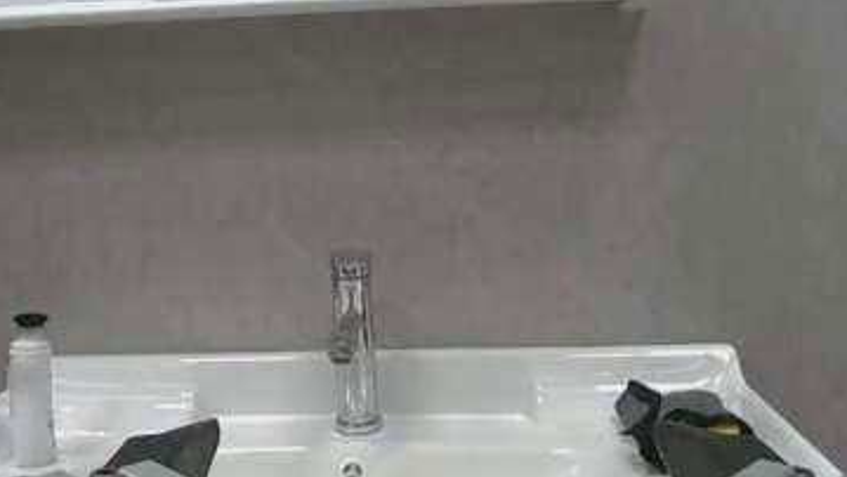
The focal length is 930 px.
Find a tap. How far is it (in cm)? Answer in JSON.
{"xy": [350, 350], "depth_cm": 86.4}
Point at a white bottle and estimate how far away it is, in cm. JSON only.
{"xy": [31, 360], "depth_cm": 87.9}
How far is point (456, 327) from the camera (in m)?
1.03
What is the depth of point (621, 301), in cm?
101.1
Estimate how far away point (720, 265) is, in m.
1.00
